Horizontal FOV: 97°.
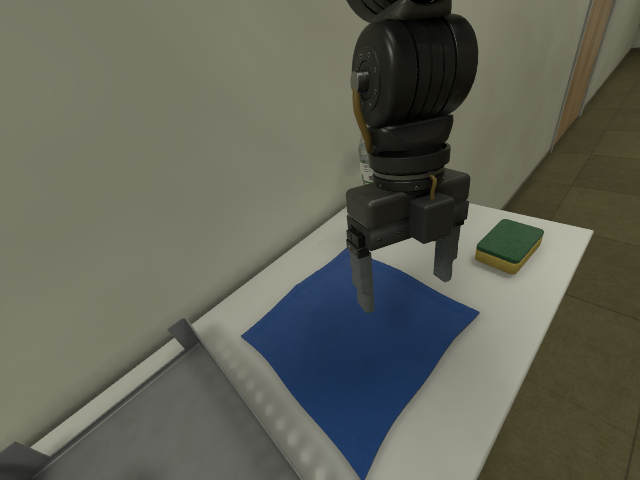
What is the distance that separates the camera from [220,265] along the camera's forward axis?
0.54m

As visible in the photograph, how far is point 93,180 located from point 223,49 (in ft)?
0.86

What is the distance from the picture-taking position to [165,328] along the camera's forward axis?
19.66 inches

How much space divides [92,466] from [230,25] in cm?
62.9

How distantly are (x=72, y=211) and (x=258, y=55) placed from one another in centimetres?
35.7

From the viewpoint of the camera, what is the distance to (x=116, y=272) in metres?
0.42

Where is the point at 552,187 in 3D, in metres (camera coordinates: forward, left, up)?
(1.924, -1.592, 0.359)

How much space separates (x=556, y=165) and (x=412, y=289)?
7.905 feet

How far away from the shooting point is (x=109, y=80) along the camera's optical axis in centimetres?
34.7

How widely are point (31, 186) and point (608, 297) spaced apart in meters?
1.88

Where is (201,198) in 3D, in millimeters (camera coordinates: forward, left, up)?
(470, 198, 69)

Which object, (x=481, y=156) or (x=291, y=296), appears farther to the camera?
(x=481, y=156)

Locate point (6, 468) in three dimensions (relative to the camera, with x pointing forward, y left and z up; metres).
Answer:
(0.340, 0.379, -0.276)

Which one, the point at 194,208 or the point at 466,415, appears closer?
the point at 466,415

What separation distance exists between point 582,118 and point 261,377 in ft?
11.79

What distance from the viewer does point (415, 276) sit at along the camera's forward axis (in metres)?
0.48

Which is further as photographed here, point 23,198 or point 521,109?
point 521,109

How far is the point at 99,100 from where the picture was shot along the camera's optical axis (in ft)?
1.14

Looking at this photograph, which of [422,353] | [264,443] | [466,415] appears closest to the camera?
[466,415]

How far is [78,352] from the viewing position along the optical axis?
1.370 feet

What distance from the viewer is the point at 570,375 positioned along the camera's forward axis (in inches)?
41.27

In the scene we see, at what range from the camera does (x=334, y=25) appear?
0.54 m

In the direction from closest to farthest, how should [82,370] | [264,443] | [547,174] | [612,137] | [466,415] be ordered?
[466,415] → [264,443] → [82,370] → [547,174] → [612,137]
